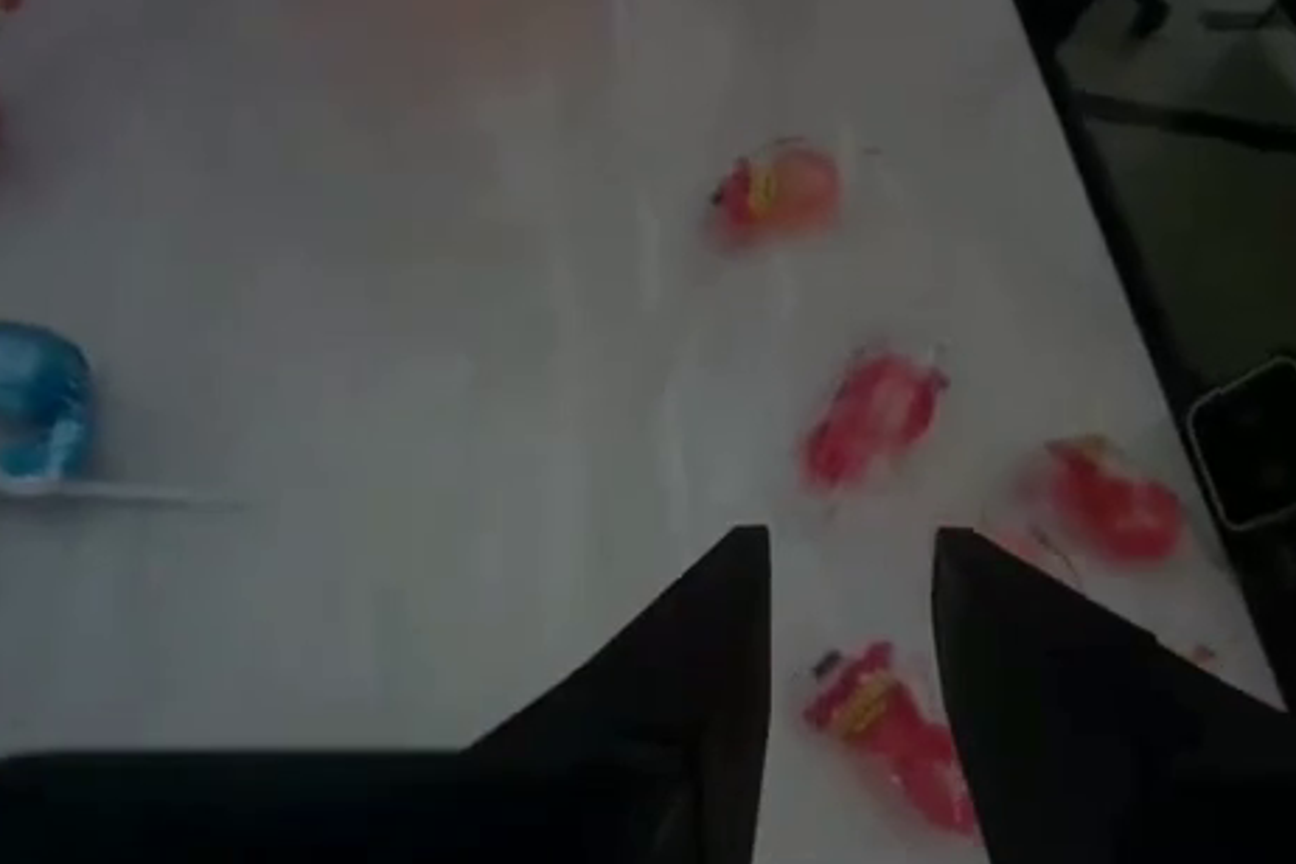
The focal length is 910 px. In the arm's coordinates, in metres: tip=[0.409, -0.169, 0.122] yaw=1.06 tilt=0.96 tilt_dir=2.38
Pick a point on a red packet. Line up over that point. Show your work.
Red packet: pixel (862, 708)
Going straight down, the gripper lands at: (654, 765)
Offset right in the image: about 0.050 m
Offset up in the image: about 0.017 m
Image right, in the arm's axes = (cos(yaw), sin(yaw)) = (cos(1.06), sin(1.06)) = (0.489, 0.872)
Image up, in the arm's axes = (-sin(yaw), cos(yaw)) = (-0.872, 0.489)
Move = offset right * image right + offset up * image up = 0.050 * (0.489, 0.872) + 0.017 * (-0.872, 0.489) = (0.010, 0.052) m
Goal = tip + move = (0.409, -0.169) + (0.010, 0.052) = (0.419, -0.117) m
Length of the move = sqrt(0.010^2 + 0.052^2) = 0.053 m
Lined up to begin with (within 0.02 m)? 0.053 >= 0.02, so no
